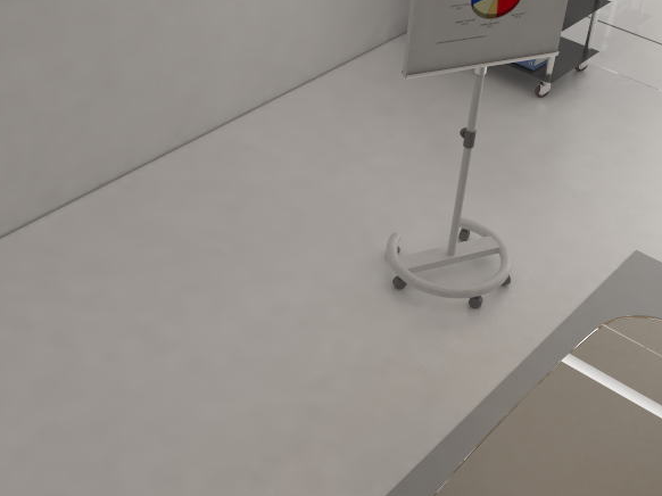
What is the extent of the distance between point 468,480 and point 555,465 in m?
0.25

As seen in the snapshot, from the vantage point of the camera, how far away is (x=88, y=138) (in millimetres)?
4585

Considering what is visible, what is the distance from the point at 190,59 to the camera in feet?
16.0

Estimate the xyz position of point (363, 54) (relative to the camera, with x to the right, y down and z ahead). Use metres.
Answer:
(0.19, -1.16, 5.99)

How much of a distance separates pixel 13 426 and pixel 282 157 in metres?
2.01

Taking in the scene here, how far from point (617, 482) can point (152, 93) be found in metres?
2.97

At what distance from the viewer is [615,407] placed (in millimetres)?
2864

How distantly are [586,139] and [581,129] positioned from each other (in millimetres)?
105

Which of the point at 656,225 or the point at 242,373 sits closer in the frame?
the point at 242,373

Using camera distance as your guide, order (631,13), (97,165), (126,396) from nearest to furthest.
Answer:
(126,396)
(97,165)
(631,13)

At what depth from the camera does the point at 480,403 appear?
3.83m

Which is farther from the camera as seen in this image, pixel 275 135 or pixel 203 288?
pixel 275 135

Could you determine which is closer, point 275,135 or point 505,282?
point 505,282

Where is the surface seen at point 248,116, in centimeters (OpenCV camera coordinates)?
(-44, -70, 536)

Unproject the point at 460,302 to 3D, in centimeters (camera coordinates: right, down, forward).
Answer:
(55, 23, 429)

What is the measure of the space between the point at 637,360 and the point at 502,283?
1275 millimetres

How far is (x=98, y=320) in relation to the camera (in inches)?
160

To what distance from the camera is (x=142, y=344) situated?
3.99 metres

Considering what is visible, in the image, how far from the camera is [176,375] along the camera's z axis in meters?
3.86

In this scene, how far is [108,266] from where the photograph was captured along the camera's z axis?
14.2 feet

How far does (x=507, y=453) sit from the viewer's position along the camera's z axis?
2.71 meters

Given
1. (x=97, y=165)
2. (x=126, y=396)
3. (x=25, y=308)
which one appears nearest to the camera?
(x=126, y=396)

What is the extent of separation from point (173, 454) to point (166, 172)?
1745mm
